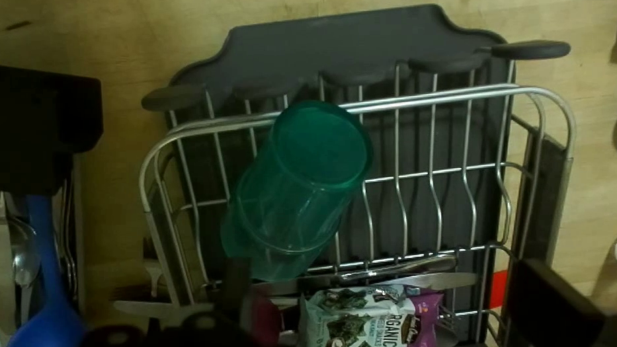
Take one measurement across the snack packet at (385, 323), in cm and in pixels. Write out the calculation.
Physical size ≈ 13.7 cm
Opposite edges: (300, 329), (437, 320)
Size in the image = √((437 − 300)² + (329 − 320)²) = 137 px
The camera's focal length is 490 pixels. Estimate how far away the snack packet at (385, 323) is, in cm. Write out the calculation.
Depth = focal length × physical size / size in the image = 490 × 13.7 / 137 = 49.0 cm
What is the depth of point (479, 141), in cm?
43.9
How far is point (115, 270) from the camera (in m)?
0.535
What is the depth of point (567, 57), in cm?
44.2
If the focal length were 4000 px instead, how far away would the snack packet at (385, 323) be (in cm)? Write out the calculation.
Depth = focal length × physical size / size in the image = 4000 × 13.7 / 137 = 400.0 cm
